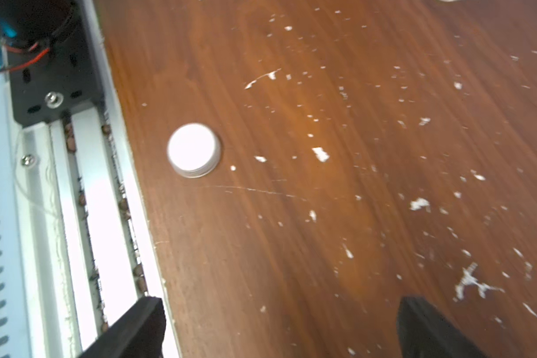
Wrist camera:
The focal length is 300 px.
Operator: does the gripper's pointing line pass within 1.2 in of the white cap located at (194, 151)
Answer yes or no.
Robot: no
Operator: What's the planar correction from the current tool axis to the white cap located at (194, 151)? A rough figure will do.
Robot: Left by 2 in, then down by 1 in.
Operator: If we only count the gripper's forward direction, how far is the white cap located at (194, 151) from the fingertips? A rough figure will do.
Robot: Roughly 6 in.
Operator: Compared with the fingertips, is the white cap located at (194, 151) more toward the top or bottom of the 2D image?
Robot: Top.
